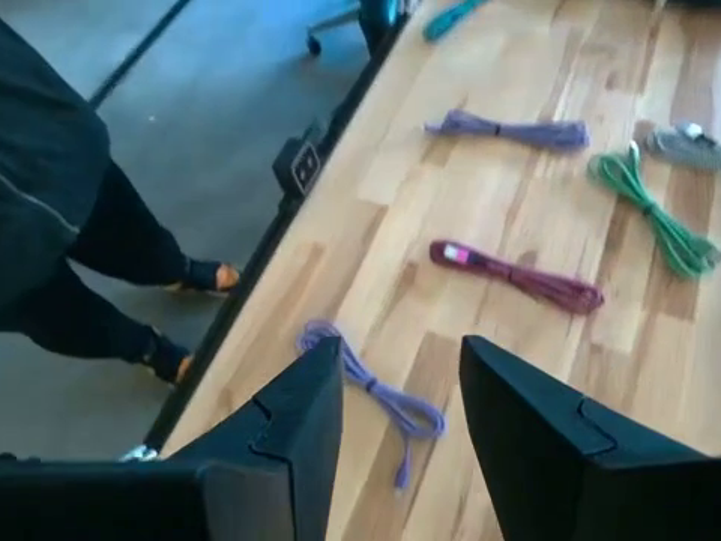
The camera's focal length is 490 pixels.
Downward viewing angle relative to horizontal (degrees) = 61
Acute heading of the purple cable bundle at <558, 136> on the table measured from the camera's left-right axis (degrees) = 16
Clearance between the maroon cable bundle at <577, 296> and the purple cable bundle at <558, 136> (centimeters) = 15
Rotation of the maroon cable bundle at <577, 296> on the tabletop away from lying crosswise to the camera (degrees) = 25
